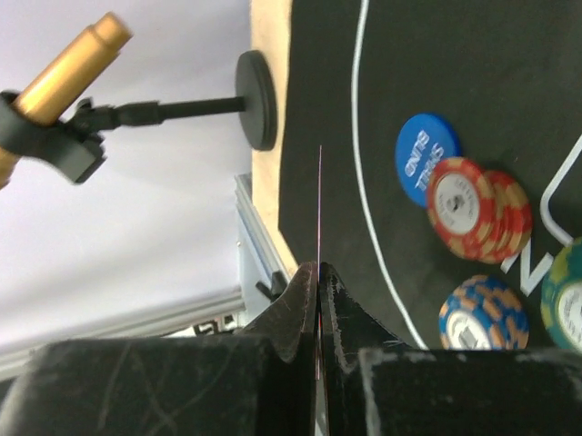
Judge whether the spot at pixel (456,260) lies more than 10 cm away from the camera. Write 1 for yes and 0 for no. 1
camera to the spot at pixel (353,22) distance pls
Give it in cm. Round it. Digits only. 24
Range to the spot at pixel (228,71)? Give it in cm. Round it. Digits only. 52
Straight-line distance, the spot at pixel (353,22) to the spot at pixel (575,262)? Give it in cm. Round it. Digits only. 19
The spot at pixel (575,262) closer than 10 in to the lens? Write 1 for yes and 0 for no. 1
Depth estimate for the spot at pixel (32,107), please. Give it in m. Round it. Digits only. 0.36
